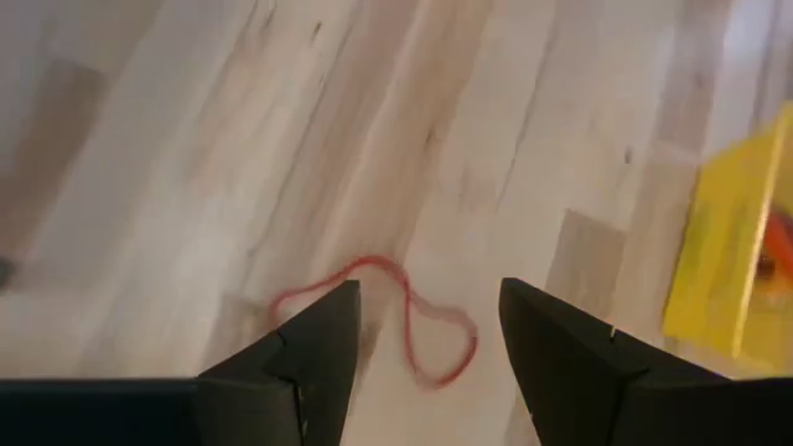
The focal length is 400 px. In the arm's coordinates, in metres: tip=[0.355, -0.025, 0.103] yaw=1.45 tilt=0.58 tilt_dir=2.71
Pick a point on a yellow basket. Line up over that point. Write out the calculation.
Yellow basket: at (720, 317)
Where the gripper would land: (378, 302)
Gap right in the image ≈ 0.177 m
Gap up in the image ≈ -0.009 m
Image right, in the arm's axes = (cos(yaw), sin(yaw)) = (cos(1.45), sin(1.45)) = (0.121, 0.993)
Image up, in the arm's axes = (-sin(yaw), cos(yaw)) = (-0.993, 0.121)
Move = gap right · image right + gap up · image up = 0.177 · (0.121, 0.993) + (-0.009) · (-0.993, 0.121) = (0.030, 0.175) m
Target = tip + move = (0.355, -0.025) + (0.030, 0.175) = (0.385, 0.150) m
Length of the move = √(0.030² + 0.175²) = 0.178 m
Lined up before moving (within 0.02 m)? 0.178 ≥ 0.02, so no
